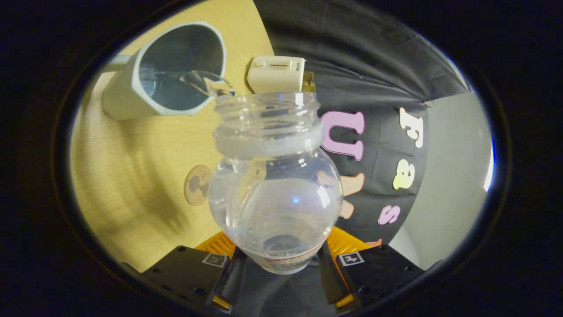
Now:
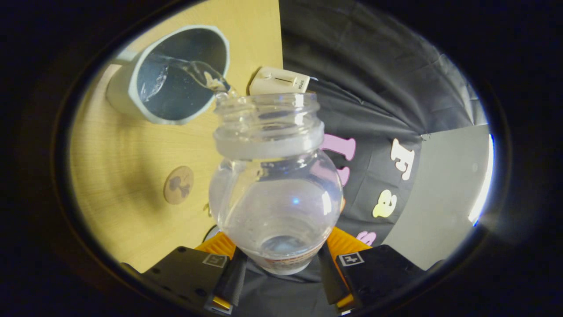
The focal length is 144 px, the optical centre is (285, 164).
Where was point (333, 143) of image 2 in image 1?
[341, 119]
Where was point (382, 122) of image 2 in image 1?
[385, 93]
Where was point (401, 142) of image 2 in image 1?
[407, 111]
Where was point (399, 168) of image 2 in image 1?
[411, 136]
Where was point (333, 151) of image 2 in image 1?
[343, 127]
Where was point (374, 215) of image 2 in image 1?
[395, 187]
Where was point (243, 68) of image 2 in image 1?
[236, 62]
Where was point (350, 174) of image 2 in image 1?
[364, 147]
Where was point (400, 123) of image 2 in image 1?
[402, 92]
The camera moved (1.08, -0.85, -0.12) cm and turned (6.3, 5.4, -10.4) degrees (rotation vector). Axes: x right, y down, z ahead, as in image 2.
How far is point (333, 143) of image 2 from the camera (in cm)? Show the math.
In image 1: (341, 119)
Lens distortion: too large to triangulate
Estimated depth ≈ 87.7 cm
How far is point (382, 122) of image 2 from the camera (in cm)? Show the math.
In image 1: (385, 93)
Lens distortion: too large to triangulate
Estimated depth ≈ 88.3 cm
